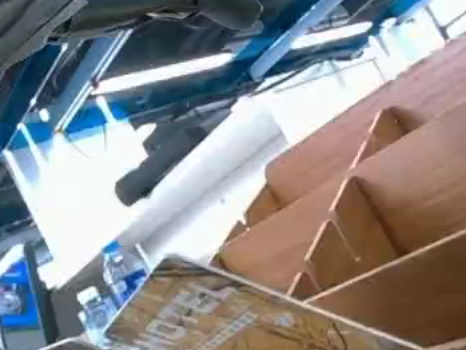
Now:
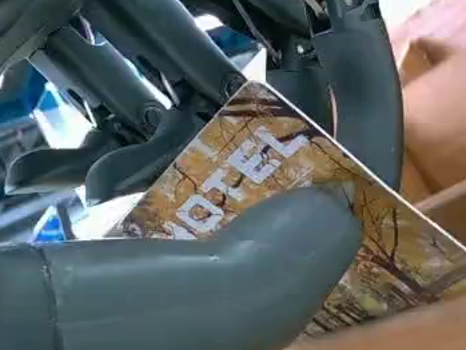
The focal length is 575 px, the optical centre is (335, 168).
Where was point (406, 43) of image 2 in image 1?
[379, 111]
